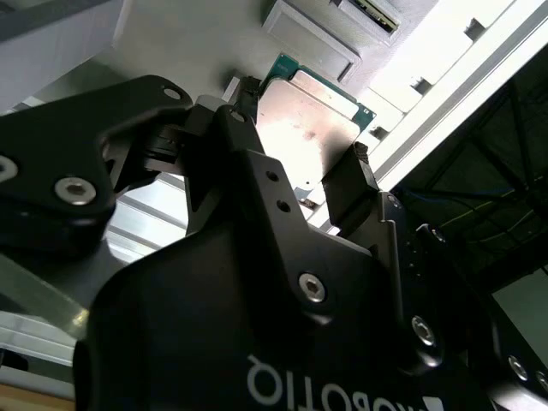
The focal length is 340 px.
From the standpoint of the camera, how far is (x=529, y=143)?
45.88 inches

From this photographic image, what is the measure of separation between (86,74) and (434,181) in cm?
126.4

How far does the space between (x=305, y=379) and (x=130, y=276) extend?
3.8 centimetres

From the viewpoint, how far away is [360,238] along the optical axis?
12.0cm

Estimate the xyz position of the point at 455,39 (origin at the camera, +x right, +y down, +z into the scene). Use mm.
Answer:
(112, -100, 204)

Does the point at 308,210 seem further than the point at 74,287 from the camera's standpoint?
Yes

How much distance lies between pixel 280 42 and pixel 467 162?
4.049 feet

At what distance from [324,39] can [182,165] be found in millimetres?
126

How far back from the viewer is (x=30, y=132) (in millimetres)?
69

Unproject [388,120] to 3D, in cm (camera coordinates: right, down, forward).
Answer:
(8.2, -5.9, 23.8)

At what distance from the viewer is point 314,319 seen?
0.07m

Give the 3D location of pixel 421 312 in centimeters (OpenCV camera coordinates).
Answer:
(3.6, 2.6, 8.2)

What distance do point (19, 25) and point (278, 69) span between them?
92mm

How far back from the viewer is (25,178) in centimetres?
6.1

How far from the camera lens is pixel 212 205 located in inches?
3.95

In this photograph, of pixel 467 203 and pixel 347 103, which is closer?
pixel 347 103

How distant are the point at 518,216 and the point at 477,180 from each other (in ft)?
0.95

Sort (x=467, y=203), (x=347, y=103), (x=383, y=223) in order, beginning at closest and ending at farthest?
(x=383, y=223) < (x=347, y=103) < (x=467, y=203)

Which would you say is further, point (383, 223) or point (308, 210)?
point (308, 210)

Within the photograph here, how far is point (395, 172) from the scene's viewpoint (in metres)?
0.26

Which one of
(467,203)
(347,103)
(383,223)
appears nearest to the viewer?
(383,223)

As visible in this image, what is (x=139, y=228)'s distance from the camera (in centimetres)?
31.1

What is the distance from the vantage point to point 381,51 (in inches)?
8.02
